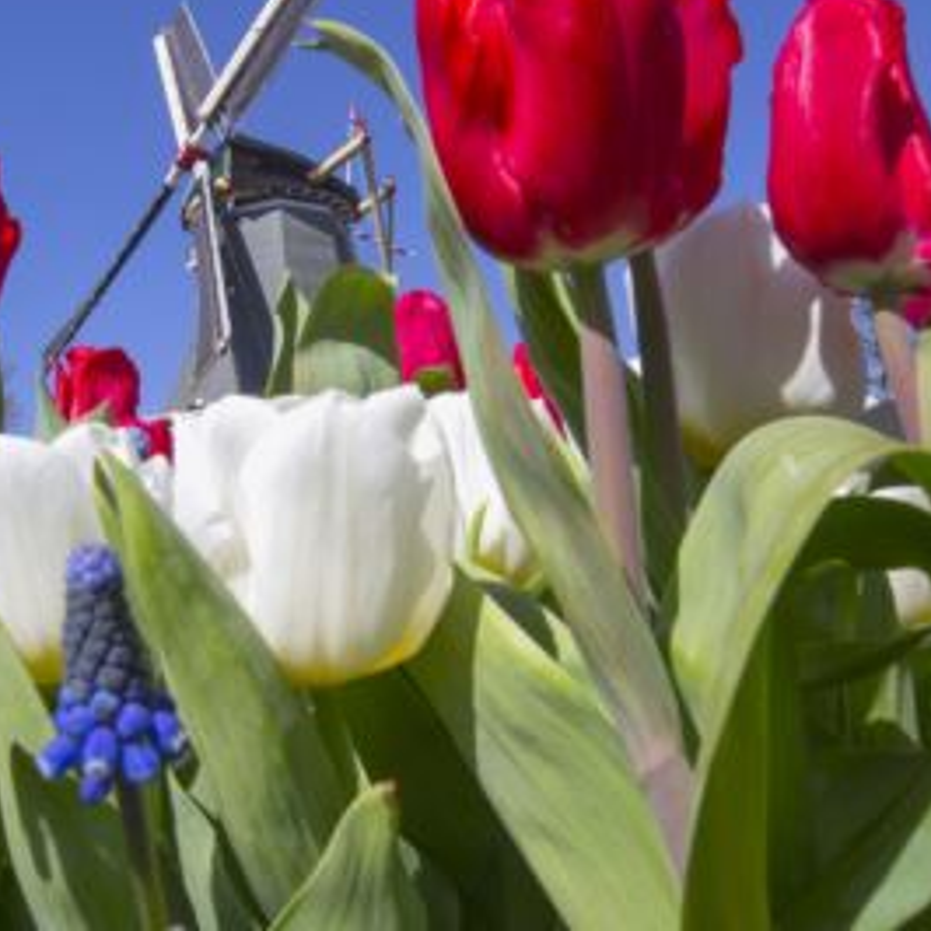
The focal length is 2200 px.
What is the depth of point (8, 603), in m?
0.422
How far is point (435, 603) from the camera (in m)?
0.396
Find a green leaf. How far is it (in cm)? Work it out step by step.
Pixel: (540, 477)
Edge pixels: (337, 22), (680, 848)
Apparent size = sqrt((680 - 337)^2 + (848 - 22)^2) = 894 px
Real size: about 15.4 cm
Distance = focal length * real size / apparent size = 2200 * 15.4 / 894 = 37.9 cm
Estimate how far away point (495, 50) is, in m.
0.405
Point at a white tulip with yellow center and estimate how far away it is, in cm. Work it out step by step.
Pixel: (323, 523)
Edge pixels: (229, 400), (418, 649)
Apparent size = sqrt((418 - 229)^2 + (649 - 400)^2) = 313 px
Real size: about 5.6 cm
Distance = focal length * real size / apparent size = 2200 * 5.6 / 313 = 39.4 cm
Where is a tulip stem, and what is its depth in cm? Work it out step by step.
Pixel: (607, 425)
Edge pixels: (586, 267), (642, 603)
Apparent size = sqrt((642 - 586)^2 + (603 - 267)^2) = 341 px
Real size: about 6.4 cm
Distance = focal length * real size / apparent size = 2200 * 6.4 / 341 = 41.3 cm
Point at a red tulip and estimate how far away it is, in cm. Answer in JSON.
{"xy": [575, 64], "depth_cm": 39.5}
